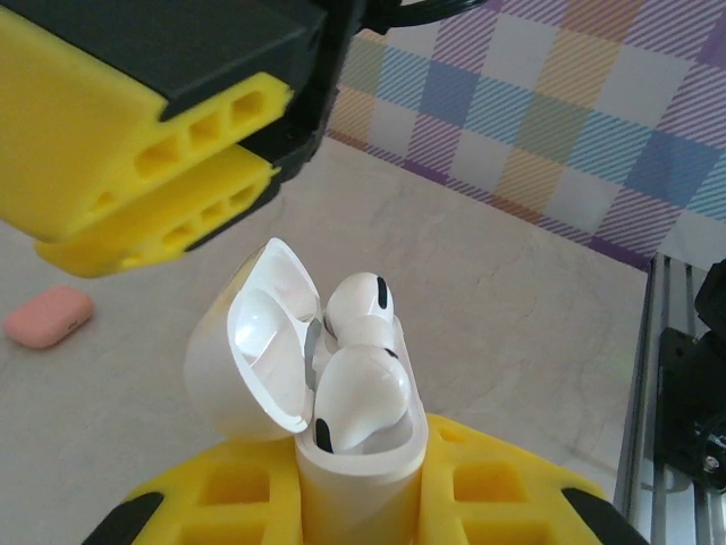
Question: Could you estimate how far the open white charging case located at (363,477) is from the camera, in cm? Digits only.
Answer: 6.2

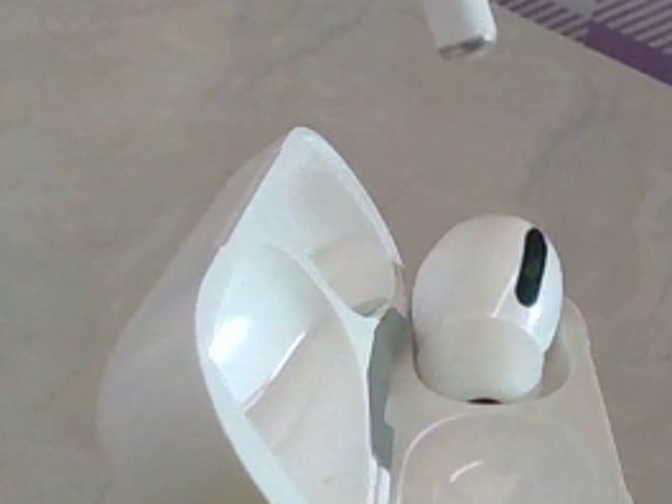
Question: Could you estimate how far point (85,260) is from the camera, in cm? Digits only.
Answer: 45.4

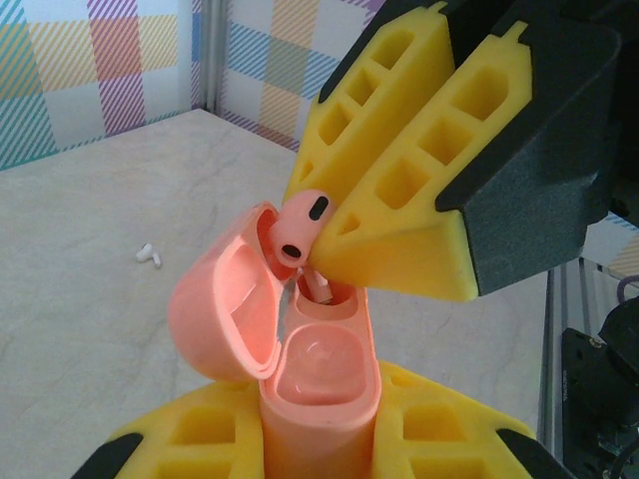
Question: Could you estimate how far the pink case located at (319,399) is from the camera, in cm? Digits only.
Answer: 6.5

